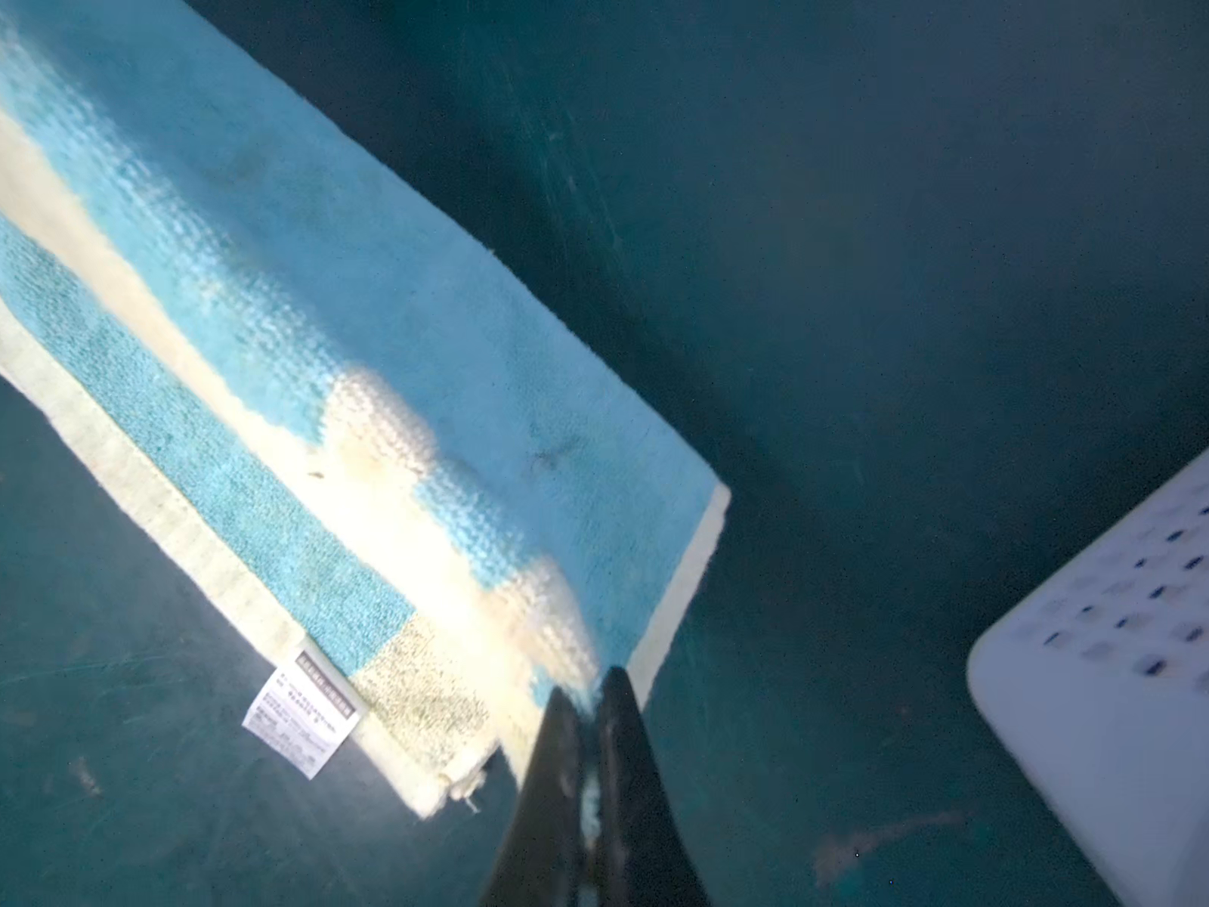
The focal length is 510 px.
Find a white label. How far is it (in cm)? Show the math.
Location: (303, 713)
Opposite edges: (270, 678), (344, 738)
Span in the image = sqrt((344 - 270)^2 + (738 - 678)^2) = 95 px
Real span: about 3.2 cm
Depth = focal length * real span / span in the image = 510 * 3.2 / 95 = 17.2 cm
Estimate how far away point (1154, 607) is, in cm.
12.3
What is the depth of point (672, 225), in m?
0.172
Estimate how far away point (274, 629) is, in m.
0.173
